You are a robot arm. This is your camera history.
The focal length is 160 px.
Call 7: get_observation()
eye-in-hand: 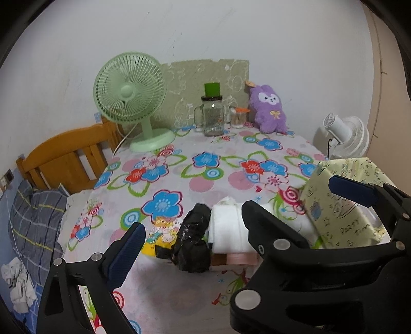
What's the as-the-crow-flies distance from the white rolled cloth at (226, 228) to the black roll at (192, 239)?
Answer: 4.4 cm
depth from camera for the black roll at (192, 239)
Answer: 18.8 cm
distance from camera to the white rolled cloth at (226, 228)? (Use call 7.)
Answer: 18.2 cm
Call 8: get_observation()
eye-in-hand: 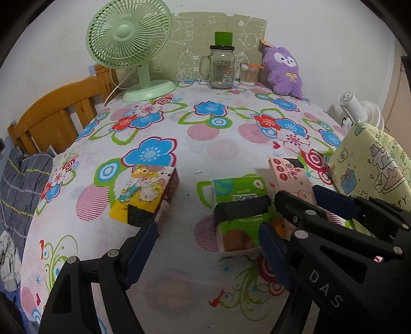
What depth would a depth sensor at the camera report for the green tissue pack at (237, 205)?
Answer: 13.3 cm
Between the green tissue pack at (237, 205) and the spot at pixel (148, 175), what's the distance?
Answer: 9.3 cm
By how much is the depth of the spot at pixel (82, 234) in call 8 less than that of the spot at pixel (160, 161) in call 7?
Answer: 29.5 cm
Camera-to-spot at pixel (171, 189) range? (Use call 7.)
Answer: 32.9 cm
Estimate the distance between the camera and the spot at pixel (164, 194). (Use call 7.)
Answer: 31.8 cm
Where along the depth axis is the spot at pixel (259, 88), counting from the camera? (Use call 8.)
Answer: 44.5 cm
